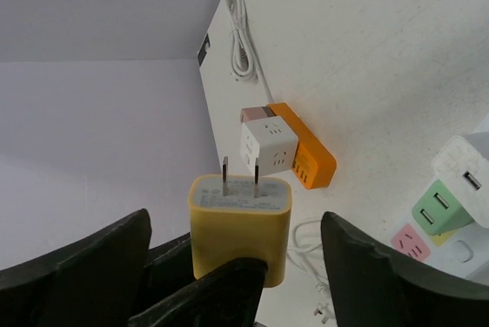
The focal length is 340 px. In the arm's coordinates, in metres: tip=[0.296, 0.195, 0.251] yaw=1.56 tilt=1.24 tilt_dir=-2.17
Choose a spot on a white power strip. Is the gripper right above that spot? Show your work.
White power strip: at (461, 253)
Where the gripper would land: (235, 220)
Offset right in the picture ≈ -0.026 m (measured parallel to the ground, though from here the point appears right of the landing spot)
Offset up in the picture ≈ -0.077 m
Picture right, in the arm's axes = (cos(yaw), sin(yaw)) = (cos(1.56), sin(1.56)) = (0.011, 1.000)
Picture up, in the arm's axes = (-sin(yaw), cos(yaw)) = (-1.000, 0.011)
Move = offset right * picture right + offset up * picture up = -0.026 * (0.011, 1.000) + (-0.077) * (-1.000, 0.011) = (0.077, -0.027) m
Target = tip + move = (0.296, 0.195) + (0.077, -0.027) = (0.373, 0.168) m
Length of the move = sqrt(0.077^2 + (-0.027)^2) = 0.082 m
Lined up (within 0.02 m)? 0.082 >= 0.02, so no
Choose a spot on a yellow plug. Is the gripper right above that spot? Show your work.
Yellow plug: at (238, 212)
Where the gripper would land: (235, 220)
Offset right in the picture ≈ 0.013 m
Offset up in the picture ≈ 0.009 m
Picture right, in the arm's axes = (cos(yaw), sin(yaw)) = (cos(1.56), sin(1.56)) = (0.011, 1.000)
Picture up, in the arm's axes = (-sin(yaw), cos(yaw)) = (-1.000, 0.011)
Move = offset right * picture right + offset up * picture up = 0.013 * (0.011, 1.000) + 0.009 * (-1.000, 0.011) = (-0.009, 0.013) m
Target = tip + move = (0.296, 0.195) + (-0.009, 0.013) = (0.287, 0.208) m
Length of the move = sqrt((-0.009)^2 + 0.013^2) = 0.016 m
Lined up (within 0.02 m)? 0.016 < 0.02, so yes
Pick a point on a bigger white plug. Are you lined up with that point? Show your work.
Bigger white plug: at (482, 167)
Where the gripper would land: (235, 220)
Offset right in the picture ≈ 0.009 m
Offset up in the picture ≈ 0.010 m
Picture right, in the arm's axes = (cos(yaw), sin(yaw)) = (cos(1.56), sin(1.56)) = (0.011, 1.000)
Picture up, in the arm's axes = (-sin(yaw), cos(yaw)) = (-1.000, 0.011)
Move = offset right * picture right + offset up * picture up = 0.009 * (0.011, 1.000) + 0.010 * (-1.000, 0.011) = (-0.010, 0.009) m
Target = tip + move = (0.296, 0.195) + (-0.010, 0.009) = (0.286, 0.204) m
Length of the move = sqrt((-0.010)^2 + 0.009^2) = 0.013 m
Lined up (within 0.02 m)? 0.013 < 0.02, so yes
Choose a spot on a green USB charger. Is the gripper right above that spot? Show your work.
Green USB charger: at (438, 212)
Where the gripper would land: (235, 220)
Offset right in the picture ≈ -0.022 m (measured parallel to the ground, though from here the point appears right of the landing spot)
Offset up in the picture ≈ -0.032 m (measured parallel to the ground, though from here the point appears above the landing spot)
Picture right, in the arm's axes = (cos(yaw), sin(yaw)) = (cos(1.56), sin(1.56)) = (0.011, 1.000)
Picture up, in the arm's axes = (-sin(yaw), cos(yaw)) = (-1.000, 0.011)
Move = offset right * picture right + offset up * picture up = -0.022 * (0.011, 1.000) + (-0.032) * (-1.000, 0.011) = (0.032, -0.022) m
Target = tip + move = (0.296, 0.195) + (0.032, -0.022) = (0.328, 0.173) m
Length of the move = sqrt(0.032^2 + (-0.022)^2) = 0.039 m
Lined up (within 0.02 m)? 0.039 >= 0.02, so no
